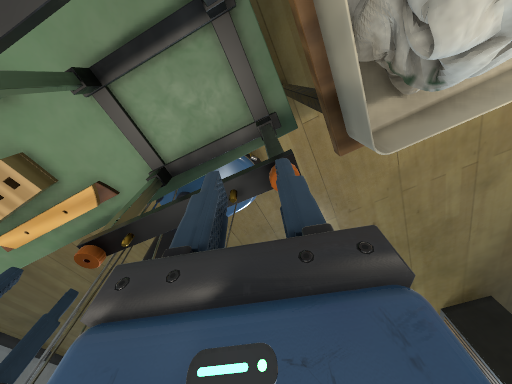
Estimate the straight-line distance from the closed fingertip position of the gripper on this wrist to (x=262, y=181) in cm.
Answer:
5.1

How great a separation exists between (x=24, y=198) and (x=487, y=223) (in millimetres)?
2625

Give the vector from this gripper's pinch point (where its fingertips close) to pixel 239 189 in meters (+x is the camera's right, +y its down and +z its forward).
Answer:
(-0.013, 0.006, 0.054)

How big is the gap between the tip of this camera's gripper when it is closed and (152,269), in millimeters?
99

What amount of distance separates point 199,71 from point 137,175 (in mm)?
268

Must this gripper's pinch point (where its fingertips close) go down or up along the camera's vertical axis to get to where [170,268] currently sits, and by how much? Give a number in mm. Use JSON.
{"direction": "down", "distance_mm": 35}

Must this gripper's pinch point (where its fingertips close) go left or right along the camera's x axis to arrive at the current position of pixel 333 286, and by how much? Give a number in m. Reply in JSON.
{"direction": "right", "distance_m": 0.025}

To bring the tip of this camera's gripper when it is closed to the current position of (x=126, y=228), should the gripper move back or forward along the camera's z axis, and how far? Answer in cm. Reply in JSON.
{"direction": "forward", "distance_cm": 7.5}

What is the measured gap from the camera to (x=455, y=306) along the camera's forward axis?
2158mm

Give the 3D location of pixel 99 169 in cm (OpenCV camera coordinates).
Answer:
(-35.3, -5.1, 43.7)

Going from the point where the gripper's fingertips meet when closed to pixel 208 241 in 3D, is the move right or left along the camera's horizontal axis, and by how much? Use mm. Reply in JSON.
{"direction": "left", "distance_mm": 18}

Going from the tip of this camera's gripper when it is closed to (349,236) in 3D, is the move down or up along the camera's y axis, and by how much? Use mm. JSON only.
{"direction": "down", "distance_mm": 24}

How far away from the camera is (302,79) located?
98.8cm

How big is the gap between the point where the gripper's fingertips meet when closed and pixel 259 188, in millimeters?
55

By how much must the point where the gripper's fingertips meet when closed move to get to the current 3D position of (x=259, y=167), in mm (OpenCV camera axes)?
(8, -16, 42)

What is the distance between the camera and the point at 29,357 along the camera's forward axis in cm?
16.3

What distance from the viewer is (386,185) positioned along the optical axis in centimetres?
133.2

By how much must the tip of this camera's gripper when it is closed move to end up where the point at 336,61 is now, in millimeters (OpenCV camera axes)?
(110, -162, 100)

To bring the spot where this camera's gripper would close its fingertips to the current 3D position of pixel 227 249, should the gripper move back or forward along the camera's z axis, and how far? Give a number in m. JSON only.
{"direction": "back", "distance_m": 0.085}

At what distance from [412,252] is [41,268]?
3.181 metres
